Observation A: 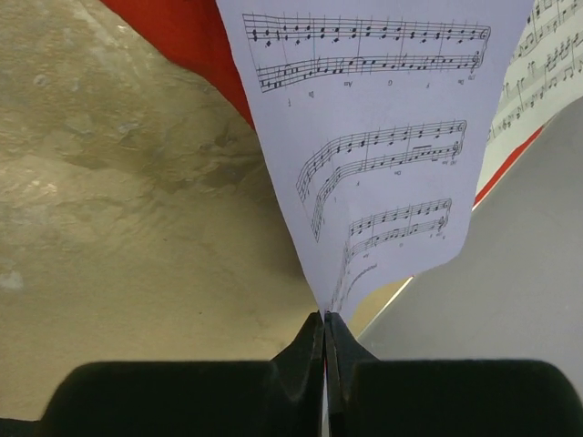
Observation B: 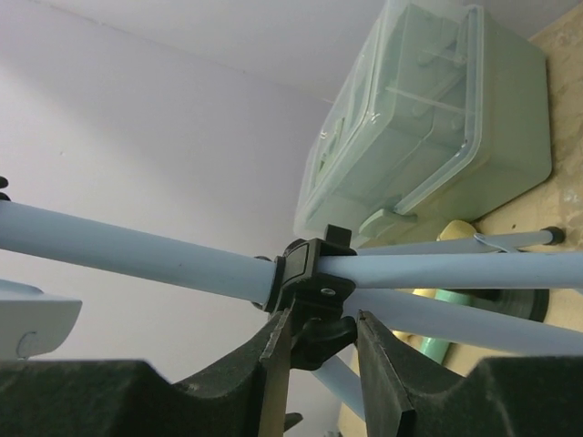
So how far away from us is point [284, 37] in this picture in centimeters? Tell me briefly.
Looks like 72.7 cm.
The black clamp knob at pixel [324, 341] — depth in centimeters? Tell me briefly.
Maybe 15.2 cm.
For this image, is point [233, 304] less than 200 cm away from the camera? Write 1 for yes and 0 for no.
1
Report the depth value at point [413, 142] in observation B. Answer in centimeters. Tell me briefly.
Depth: 40.4 cm.
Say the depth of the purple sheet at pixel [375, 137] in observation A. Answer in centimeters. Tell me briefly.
The purple sheet at pixel [375, 137] in observation A sits about 17.0 cm away.
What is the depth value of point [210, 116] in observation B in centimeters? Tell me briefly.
I'd estimate 88.4 cm.
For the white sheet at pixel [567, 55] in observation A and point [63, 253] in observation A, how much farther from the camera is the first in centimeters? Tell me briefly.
The gap is 8.5 cm.
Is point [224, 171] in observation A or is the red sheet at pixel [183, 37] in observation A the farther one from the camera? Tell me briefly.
Point [224, 171] in observation A, I'd say.
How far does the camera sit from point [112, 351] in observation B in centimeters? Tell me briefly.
The camera is 82.9 cm from point [112, 351] in observation B.
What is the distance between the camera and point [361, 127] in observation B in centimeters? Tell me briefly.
Point [361, 127] in observation B sits about 42.1 cm away.
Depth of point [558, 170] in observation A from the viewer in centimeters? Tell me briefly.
Close to 31.9 cm.
